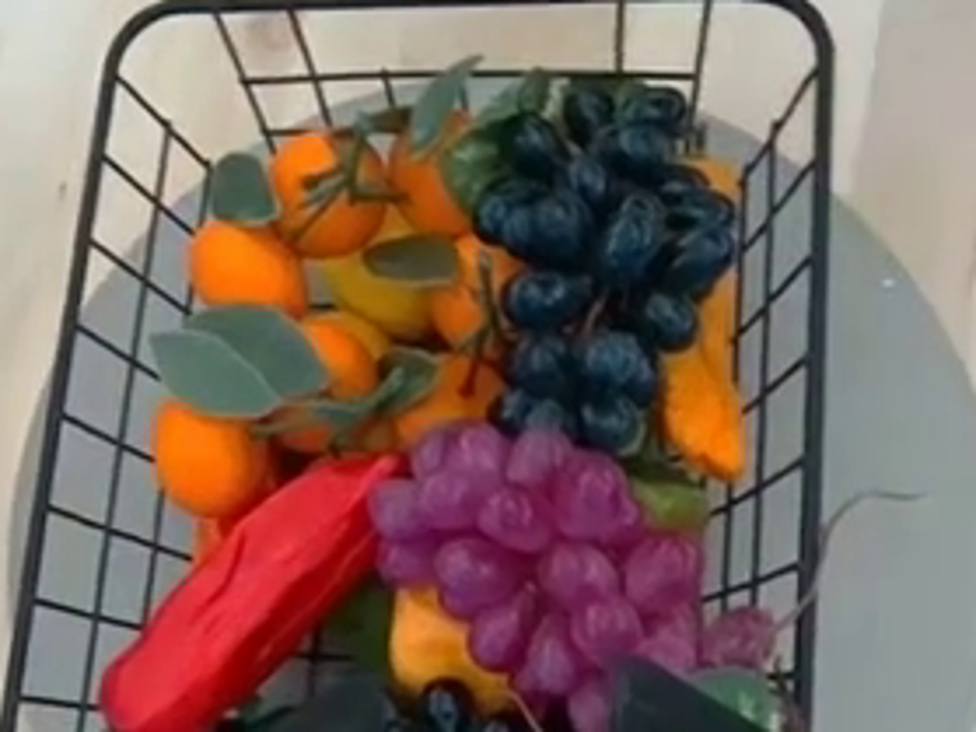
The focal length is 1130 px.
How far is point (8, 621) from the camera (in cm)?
46.8
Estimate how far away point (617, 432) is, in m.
0.33
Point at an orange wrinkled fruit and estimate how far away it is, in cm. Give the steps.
Position in the image: (215, 457)
Opposite edges: (155, 458), (271, 458)
Apparent span = 271 - 155 = 116 px
True span ≈ 3.6 cm
Depth = focal length * true span / apparent span = 1130 * 3.6 / 116 = 35.1 cm
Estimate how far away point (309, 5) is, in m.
0.35
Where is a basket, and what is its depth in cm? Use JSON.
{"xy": [750, 57], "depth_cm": 45.2}
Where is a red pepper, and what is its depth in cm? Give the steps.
Position in the image: (278, 576)
Opposite edges: (209, 549), (303, 643)
Apparent span = sqrt((303 - 209)^2 + (643 - 549)^2) = 133 px
True span ≈ 4.2 cm
Depth = focal length * true span / apparent span = 1130 * 4.2 / 133 = 35.7 cm
